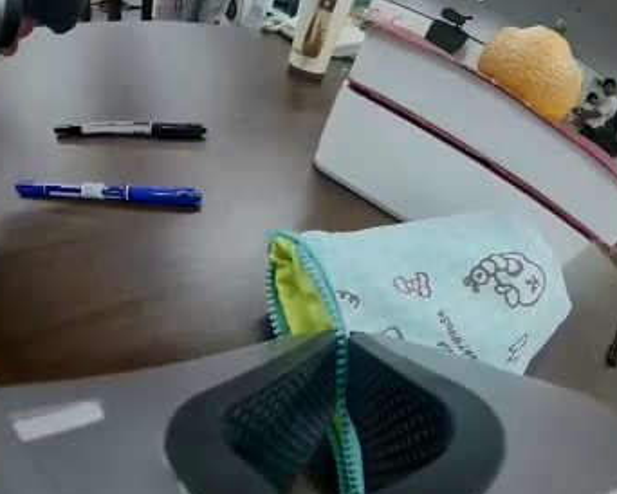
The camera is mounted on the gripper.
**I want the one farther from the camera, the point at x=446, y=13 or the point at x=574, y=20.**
point at x=574, y=20

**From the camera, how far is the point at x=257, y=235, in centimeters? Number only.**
18.9

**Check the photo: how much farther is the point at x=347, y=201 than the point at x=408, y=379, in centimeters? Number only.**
16.1

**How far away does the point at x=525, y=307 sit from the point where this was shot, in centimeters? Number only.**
12.4

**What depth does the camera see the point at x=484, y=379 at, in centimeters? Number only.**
6.9

